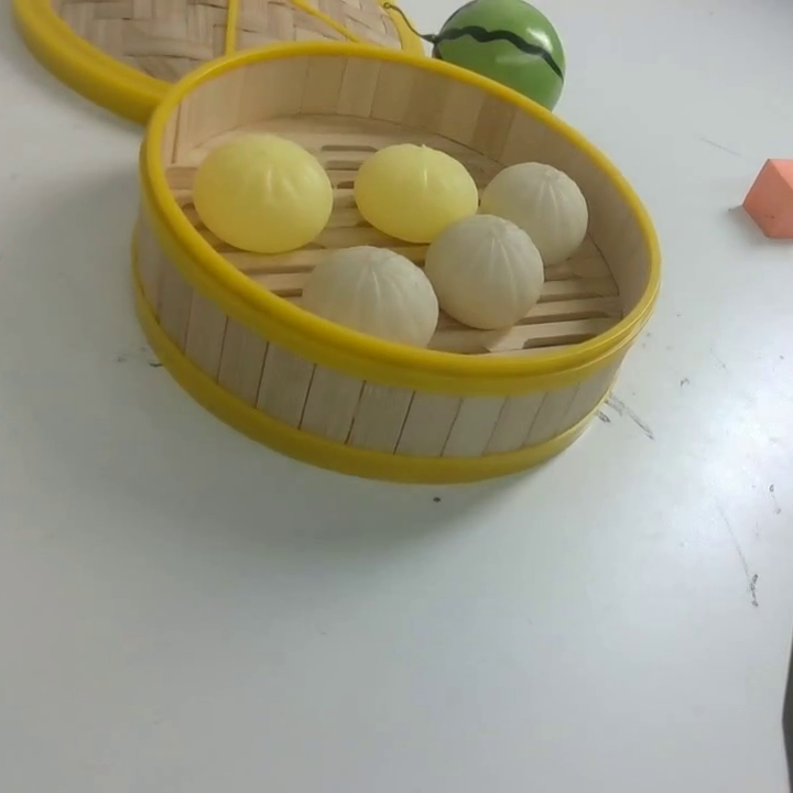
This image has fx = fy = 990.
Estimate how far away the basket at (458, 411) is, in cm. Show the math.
Physical size ≈ 19.6 cm
Opposite edges: (142, 209), (643, 324)
Size in pixels = √((643 - 142)² + (324 - 209)²) = 514 px
Depth = focal length × physical size / size in pixels = 990 × 19.6 / 514 = 37.8 cm
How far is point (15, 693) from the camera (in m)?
0.294
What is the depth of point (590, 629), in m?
0.375
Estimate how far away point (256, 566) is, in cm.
34.7
